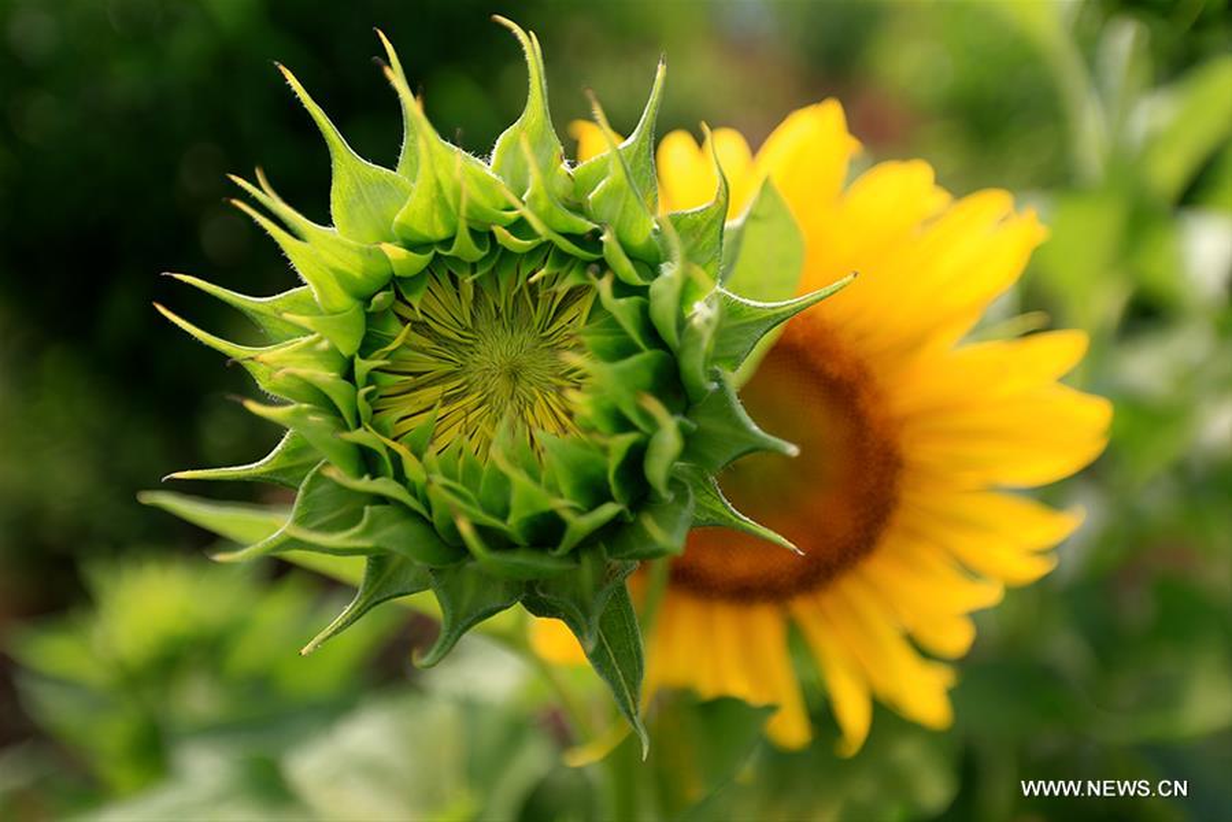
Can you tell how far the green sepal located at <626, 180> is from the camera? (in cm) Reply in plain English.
34.0 centimeters from the camera.

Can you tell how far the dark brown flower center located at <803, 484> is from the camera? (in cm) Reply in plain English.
45.8 centimeters from the camera.

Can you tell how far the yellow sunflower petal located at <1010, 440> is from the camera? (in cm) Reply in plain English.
45.3 centimeters from the camera.

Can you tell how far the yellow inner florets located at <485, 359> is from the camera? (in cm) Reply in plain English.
36.8 centimeters from the camera.

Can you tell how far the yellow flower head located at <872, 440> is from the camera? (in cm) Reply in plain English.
45.7 centimeters from the camera.

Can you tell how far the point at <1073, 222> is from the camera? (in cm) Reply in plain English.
58.5 centimeters from the camera.

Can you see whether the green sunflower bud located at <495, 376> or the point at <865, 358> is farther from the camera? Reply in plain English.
The more distant is the point at <865, 358>.

